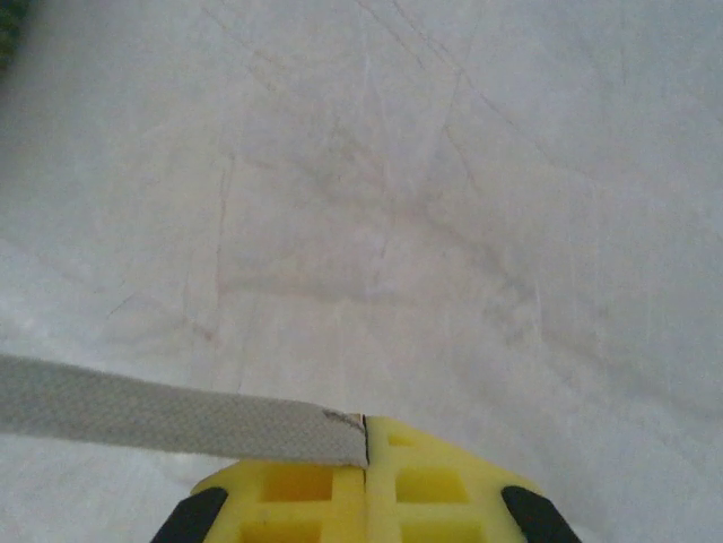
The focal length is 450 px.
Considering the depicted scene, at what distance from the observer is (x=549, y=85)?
144 mm

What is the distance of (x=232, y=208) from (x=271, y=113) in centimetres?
3.1

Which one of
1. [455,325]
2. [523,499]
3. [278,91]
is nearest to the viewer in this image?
[523,499]

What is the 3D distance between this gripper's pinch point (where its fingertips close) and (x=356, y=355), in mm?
60

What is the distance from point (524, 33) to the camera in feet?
0.458

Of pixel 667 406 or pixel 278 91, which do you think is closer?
pixel 278 91

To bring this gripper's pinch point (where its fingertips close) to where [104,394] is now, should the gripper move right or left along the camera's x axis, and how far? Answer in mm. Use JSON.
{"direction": "left", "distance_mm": 33}

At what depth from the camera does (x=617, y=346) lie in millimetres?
166

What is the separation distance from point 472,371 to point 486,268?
0.124 feet

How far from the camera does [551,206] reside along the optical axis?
15.2cm

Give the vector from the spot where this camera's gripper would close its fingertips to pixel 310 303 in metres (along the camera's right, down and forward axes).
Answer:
(-0.017, -0.025, 0.055)

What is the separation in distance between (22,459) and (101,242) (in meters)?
0.078

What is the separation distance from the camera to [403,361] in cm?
15.5

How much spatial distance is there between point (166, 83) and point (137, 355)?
8.5 centimetres

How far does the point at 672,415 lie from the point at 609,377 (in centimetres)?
3.5

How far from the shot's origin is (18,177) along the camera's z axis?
0.423 ft

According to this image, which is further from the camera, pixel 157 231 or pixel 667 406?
pixel 667 406

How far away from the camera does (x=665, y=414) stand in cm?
17.4

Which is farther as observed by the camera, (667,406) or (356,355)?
(667,406)

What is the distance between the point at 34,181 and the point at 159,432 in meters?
0.111

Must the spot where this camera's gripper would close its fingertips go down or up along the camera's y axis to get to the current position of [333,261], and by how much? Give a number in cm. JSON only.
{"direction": "up", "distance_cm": 3.9}

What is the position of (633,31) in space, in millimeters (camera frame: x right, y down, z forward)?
(91, -79, 144)

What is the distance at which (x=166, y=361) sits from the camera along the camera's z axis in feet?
0.475

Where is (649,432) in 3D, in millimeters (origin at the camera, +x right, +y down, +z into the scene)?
(116, 63, 175)

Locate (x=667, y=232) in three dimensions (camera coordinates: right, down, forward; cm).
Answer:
(11.3, -1.5, 15.9)

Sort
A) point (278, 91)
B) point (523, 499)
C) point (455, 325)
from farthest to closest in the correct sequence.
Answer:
1. point (455, 325)
2. point (278, 91)
3. point (523, 499)

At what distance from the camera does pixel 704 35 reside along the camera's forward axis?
14.7 cm
